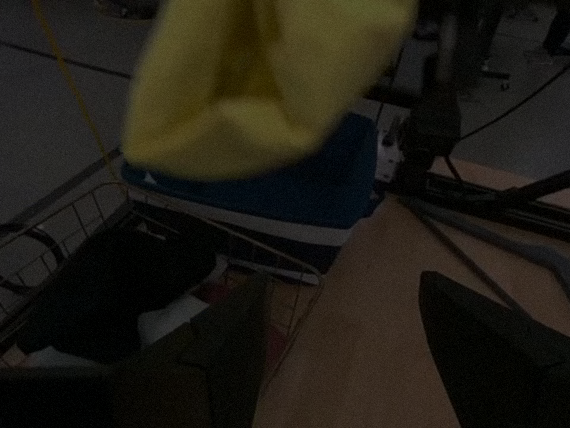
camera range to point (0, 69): 312.2 cm
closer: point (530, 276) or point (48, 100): point (530, 276)
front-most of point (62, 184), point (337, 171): point (337, 171)
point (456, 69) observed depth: 22.9 cm
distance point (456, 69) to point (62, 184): 228.3 cm
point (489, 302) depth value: 8.1 cm
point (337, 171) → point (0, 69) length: 354.5 cm
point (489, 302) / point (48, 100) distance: 331.6 cm
